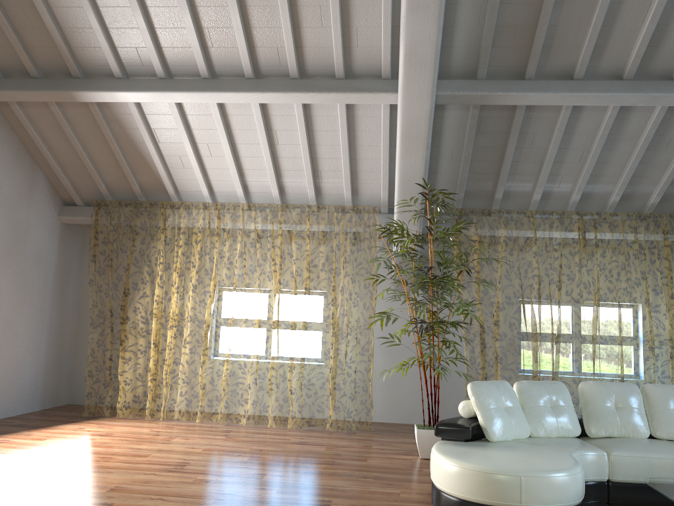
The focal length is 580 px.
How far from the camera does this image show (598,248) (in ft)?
37.5

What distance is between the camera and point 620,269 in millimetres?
11438

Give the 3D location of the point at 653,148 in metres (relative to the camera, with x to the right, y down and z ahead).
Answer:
(3.20, -1.06, 5.91)

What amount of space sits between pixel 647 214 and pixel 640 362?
2.88m

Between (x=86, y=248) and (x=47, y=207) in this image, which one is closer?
(x=47, y=207)

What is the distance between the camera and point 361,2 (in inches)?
190

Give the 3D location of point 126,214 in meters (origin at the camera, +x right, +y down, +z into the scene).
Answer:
(-5.97, -1.09, 16.53)

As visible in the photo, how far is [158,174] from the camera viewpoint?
22.5 ft

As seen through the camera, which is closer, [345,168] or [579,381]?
[345,168]

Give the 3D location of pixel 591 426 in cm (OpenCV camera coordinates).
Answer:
(193, 131, 442)

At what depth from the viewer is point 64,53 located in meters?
5.43

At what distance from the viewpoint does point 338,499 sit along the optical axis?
12.6ft

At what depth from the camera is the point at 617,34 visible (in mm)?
4893

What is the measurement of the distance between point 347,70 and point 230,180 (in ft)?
7.01

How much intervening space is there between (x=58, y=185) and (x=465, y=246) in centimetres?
850

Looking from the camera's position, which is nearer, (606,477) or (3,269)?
(606,477)

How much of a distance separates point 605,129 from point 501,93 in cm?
128

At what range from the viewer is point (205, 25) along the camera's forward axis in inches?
202

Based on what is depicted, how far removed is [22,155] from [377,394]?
504 centimetres

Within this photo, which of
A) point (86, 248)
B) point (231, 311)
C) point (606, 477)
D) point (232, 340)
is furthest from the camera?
point (231, 311)

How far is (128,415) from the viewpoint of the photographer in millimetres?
15090

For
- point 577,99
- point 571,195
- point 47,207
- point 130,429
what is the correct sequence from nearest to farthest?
point 577,99 → point 130,429 → point 571,195 → point 47,207

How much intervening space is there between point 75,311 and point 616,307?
9.65 m
